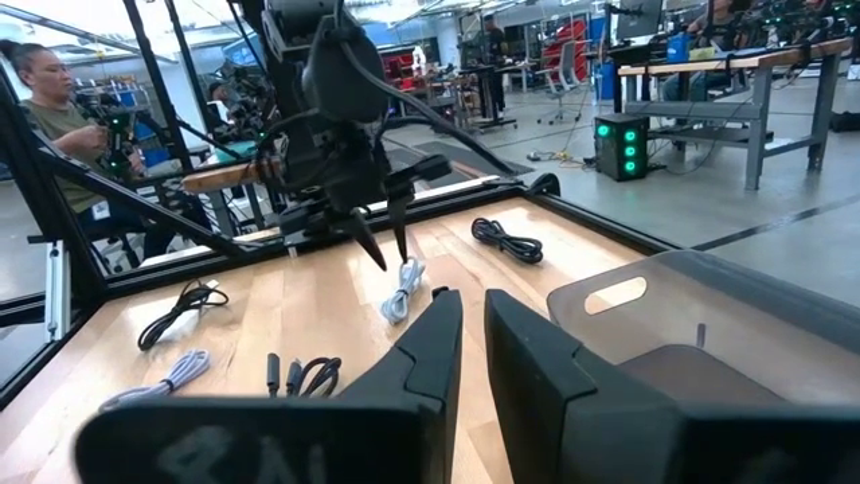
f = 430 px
What is the current distance between the fingertips and the translucent grey bin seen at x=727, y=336?
=> 12.9 inches.
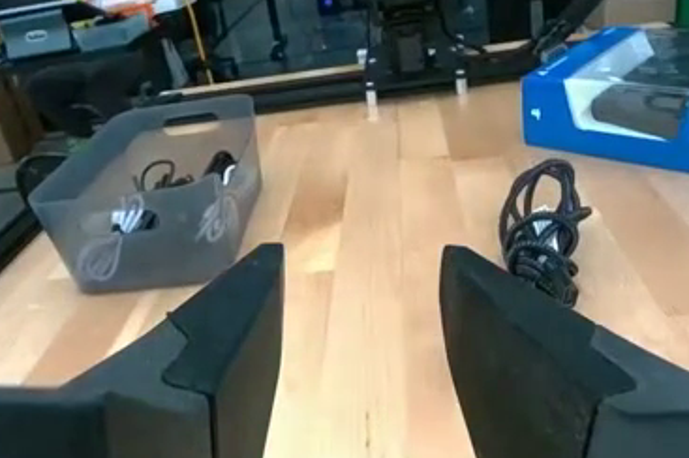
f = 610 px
What is the current distance between the fingertips and the translucent grey bin seen at x=175, y=254?
=> 13.5 inches.
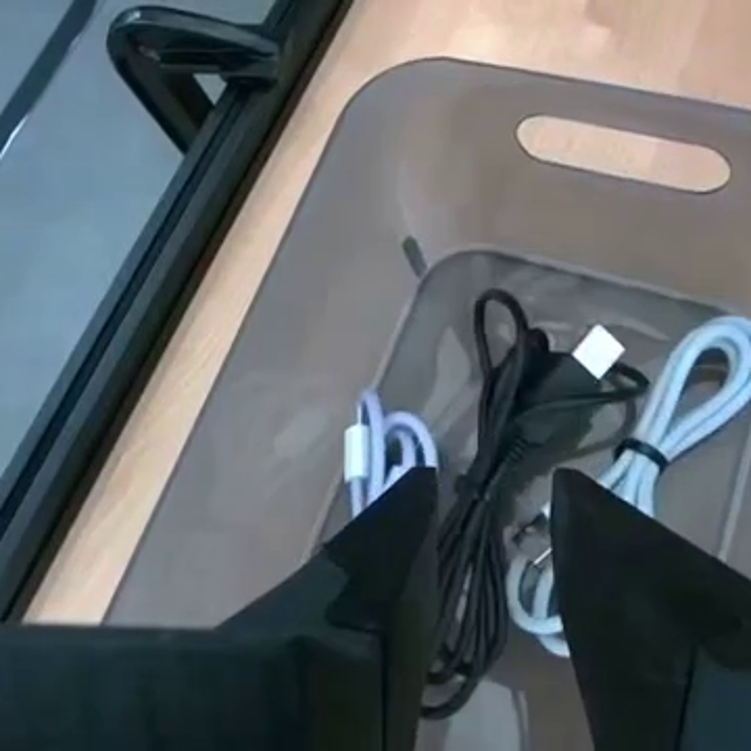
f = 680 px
What is the current distance between the fingertips and the translucent grey bin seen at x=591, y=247?
=> 5.6 inches.
